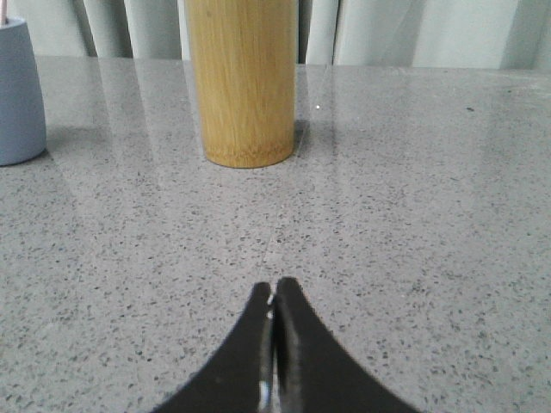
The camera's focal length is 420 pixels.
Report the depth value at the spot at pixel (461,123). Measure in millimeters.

421 millimeters

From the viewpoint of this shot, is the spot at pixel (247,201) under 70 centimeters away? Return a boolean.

True

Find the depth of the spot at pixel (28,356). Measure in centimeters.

18.4 centimeters

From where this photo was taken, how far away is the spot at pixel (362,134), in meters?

0.400 meters

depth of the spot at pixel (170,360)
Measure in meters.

0.181 meters

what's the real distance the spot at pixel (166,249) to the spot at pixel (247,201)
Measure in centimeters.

7.0 centimeters

